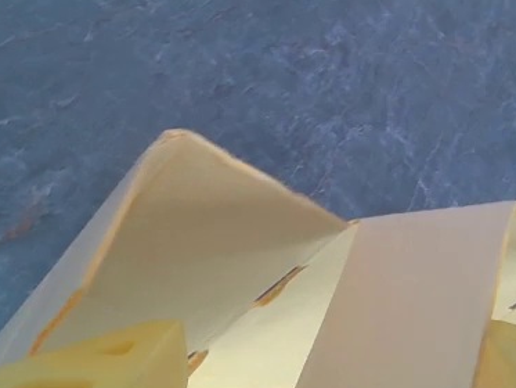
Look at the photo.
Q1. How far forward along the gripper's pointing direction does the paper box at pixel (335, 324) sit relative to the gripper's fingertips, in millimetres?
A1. 9 millimetres ahead.

